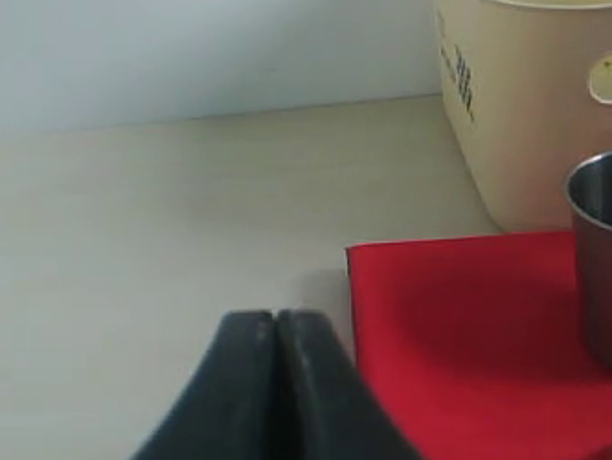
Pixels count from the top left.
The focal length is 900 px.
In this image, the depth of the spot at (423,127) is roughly 63.7 cm.
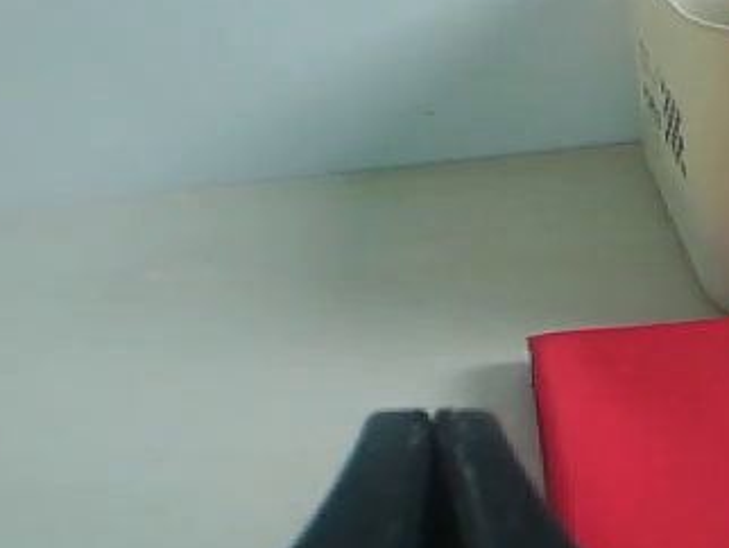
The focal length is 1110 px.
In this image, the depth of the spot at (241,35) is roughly 64.1 cm.
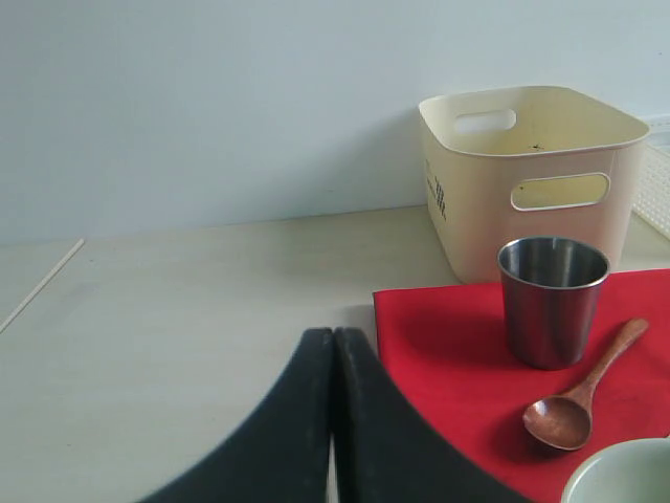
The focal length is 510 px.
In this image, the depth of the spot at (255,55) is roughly 59.0 cm.
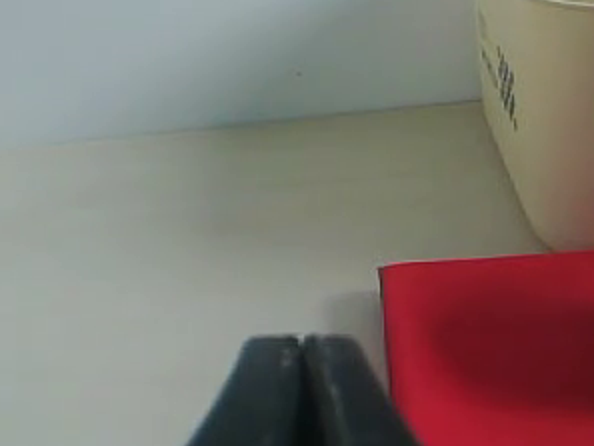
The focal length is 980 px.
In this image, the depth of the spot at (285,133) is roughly 67.0 cm.
